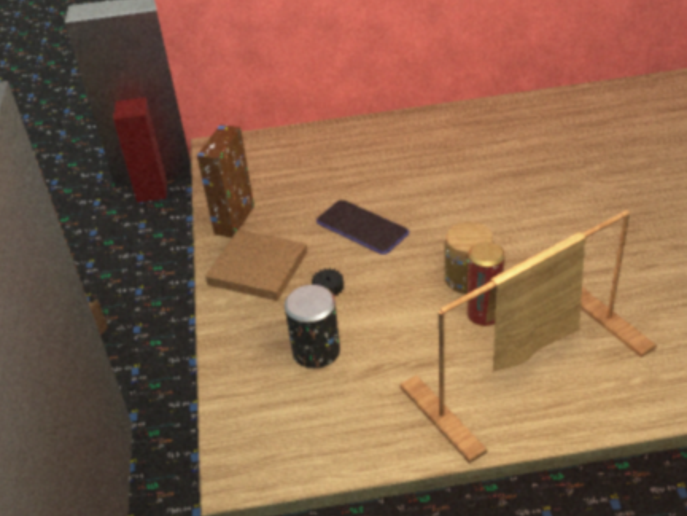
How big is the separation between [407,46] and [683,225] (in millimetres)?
624

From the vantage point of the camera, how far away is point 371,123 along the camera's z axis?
1816mm

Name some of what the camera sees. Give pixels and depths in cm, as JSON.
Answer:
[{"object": "phone", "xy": [363, 226], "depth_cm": 156.1}, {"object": "can", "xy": [312, 327], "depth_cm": 127.2}, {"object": "box", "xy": [256, 265], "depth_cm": 148.6}]

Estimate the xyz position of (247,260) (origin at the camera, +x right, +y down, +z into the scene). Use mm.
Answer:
(-162, 3, 1497)

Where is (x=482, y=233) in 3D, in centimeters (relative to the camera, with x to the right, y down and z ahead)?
(21.7, -3.9, 139.4)

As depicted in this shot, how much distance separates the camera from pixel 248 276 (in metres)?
1.467

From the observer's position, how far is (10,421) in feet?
4.737

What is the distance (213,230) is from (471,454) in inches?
25.07

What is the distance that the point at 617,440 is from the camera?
3.953ft

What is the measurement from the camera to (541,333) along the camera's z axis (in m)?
1.246

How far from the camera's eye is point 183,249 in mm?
2928

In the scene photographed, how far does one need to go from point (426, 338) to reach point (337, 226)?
30.0cm

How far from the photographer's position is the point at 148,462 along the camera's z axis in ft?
7.572

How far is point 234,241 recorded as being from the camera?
1536 mm

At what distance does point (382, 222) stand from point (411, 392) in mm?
388
